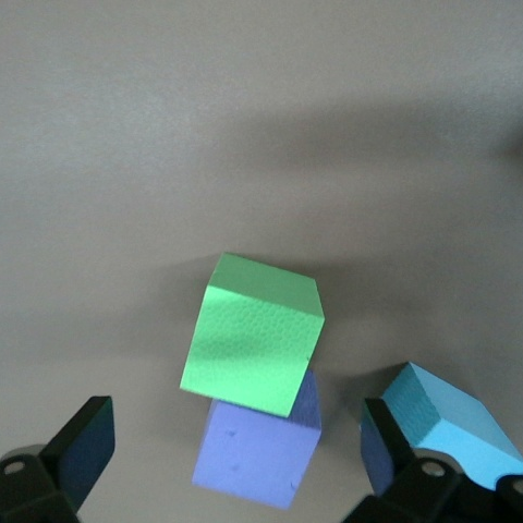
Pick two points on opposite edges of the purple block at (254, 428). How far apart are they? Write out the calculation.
True size ≈ 6.1 cm
Edge pixels: (209, 416), (316, 445)
Size in pixels = √((316 - 209)² + (445 - 416)²) = 111 px
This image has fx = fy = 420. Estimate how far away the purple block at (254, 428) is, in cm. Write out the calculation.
Distance = focal length · true size / size in pixels = 420 · 6.1 / 111 = 23.1 cm
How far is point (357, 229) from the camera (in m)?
0.255
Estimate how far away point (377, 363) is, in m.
0.282
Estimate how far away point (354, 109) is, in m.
0.235
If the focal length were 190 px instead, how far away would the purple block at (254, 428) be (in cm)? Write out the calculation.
Distance = focal length · true size / size in pixels = 190 · 6.1 / 111 = 10.4 cm
